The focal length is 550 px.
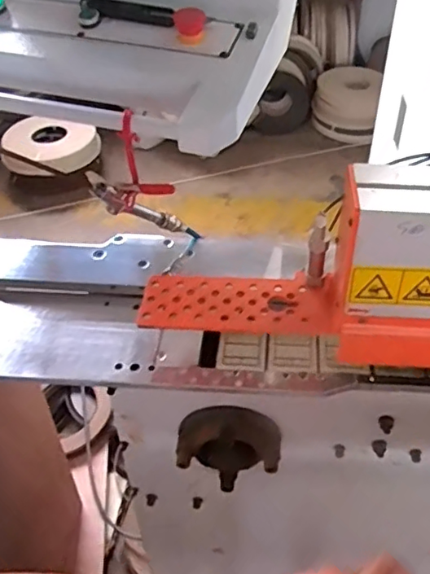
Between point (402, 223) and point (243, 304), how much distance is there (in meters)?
0.23

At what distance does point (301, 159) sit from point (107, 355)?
2311 mm

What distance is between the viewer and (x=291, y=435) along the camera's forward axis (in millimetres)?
781

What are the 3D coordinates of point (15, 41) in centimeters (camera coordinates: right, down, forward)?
(-28.3, -34.7, 75.2)

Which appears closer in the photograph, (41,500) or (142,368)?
(142,368)

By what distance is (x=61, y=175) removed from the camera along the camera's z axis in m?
2.61

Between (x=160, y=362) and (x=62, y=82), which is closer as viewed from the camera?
(x=160, y=362)

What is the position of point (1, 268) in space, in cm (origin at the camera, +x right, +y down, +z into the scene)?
(-31.2, -3.3, 84.5)

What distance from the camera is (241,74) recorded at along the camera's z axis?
2.069 feet

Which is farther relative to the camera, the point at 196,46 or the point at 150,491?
the point at 150,491

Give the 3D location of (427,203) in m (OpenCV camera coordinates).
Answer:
(0.201, -0.078, 0.505)

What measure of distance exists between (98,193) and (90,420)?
109.9 cm

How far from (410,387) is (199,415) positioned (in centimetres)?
26.4

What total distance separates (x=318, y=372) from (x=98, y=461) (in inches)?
42.49

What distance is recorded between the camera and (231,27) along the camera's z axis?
67.4 centimetres

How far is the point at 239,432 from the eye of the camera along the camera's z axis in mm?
724

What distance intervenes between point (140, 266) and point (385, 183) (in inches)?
15.39

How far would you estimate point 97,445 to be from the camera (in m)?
1.63

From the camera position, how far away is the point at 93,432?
1.64 meters

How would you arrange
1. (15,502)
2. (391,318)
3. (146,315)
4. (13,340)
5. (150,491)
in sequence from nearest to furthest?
(391,318) → (146,315) → (13,340) → (150,491) → (15,502)

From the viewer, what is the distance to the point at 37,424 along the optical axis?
111.2 centimetres

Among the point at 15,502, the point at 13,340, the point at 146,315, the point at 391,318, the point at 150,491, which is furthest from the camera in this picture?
the point at 15,502

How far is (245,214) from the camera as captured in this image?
2501 millimetres
